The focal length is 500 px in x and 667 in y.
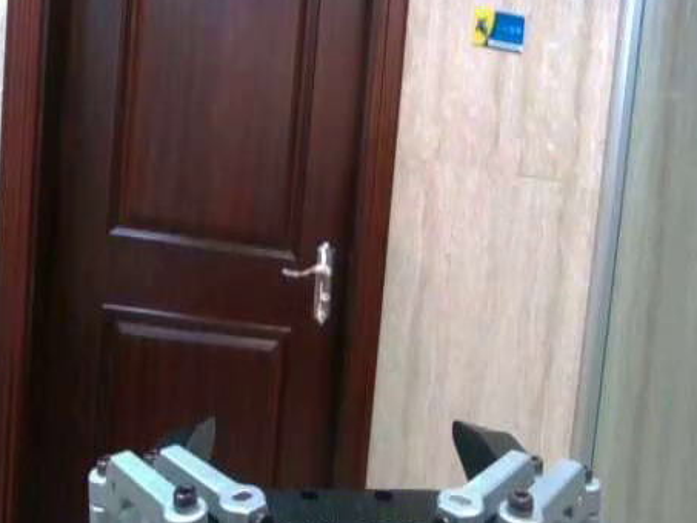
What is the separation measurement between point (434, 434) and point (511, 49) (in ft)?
2.23

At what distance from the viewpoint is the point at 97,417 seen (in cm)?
112.6

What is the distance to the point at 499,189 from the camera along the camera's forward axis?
1178mm

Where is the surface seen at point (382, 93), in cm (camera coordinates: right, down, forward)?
(7.0, -27.6, 110.8)

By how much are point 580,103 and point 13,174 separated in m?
1.25

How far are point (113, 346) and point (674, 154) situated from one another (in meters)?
1.26

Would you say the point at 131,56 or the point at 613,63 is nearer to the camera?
the point at 131,56

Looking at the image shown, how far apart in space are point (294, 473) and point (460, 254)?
1.819 ft

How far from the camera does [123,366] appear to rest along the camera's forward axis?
1.13 m

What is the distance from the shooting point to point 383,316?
1.14 m

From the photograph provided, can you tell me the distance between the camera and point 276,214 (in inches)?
46.62

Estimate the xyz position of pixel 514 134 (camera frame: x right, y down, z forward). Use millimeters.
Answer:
(375, -218, 1182)

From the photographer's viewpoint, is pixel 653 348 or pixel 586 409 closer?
pixel 653 348

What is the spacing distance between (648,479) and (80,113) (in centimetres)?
133.3

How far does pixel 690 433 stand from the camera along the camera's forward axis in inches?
37.96

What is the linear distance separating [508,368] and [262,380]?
1.887 feet

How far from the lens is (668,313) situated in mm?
1037

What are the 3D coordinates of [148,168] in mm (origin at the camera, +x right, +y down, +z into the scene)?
(-466, -162, 1131)

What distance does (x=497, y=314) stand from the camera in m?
1.18

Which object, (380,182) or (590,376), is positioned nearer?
(380,182)

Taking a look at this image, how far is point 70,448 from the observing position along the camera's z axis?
1118 mm
